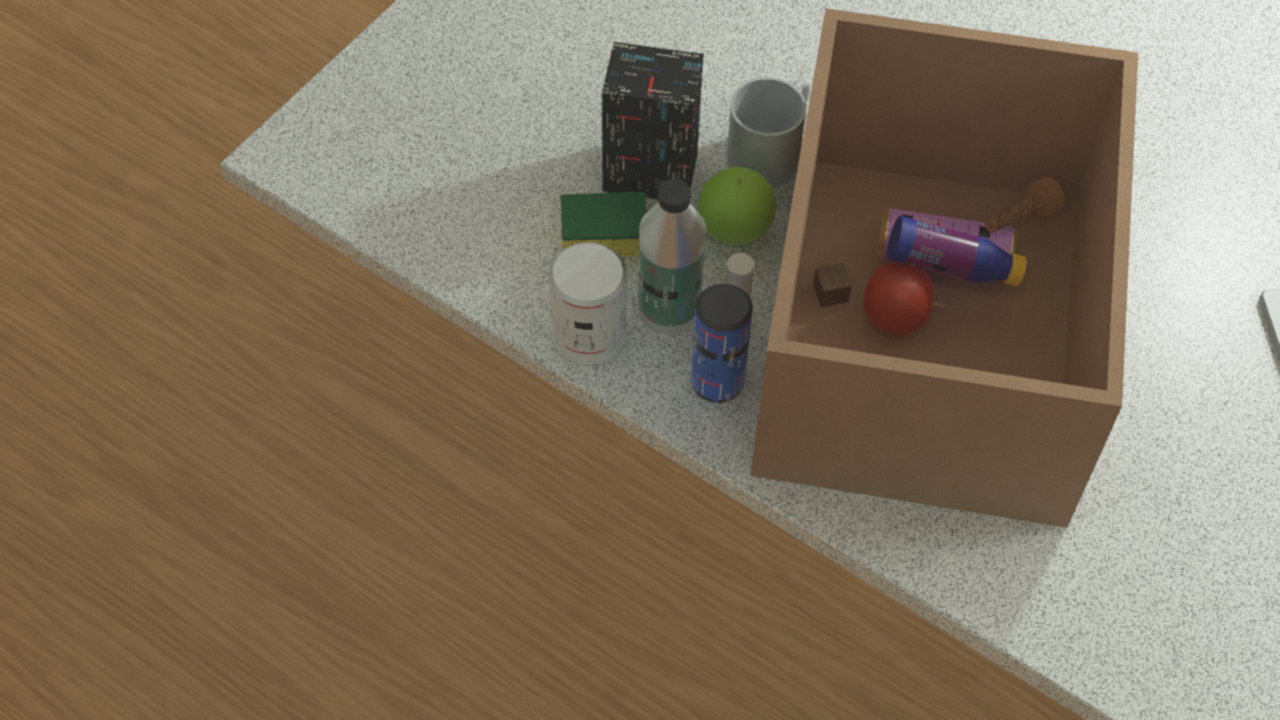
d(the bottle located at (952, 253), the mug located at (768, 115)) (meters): 0.29
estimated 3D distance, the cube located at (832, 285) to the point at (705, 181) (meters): 0.20
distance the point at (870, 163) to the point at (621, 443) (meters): 0.77
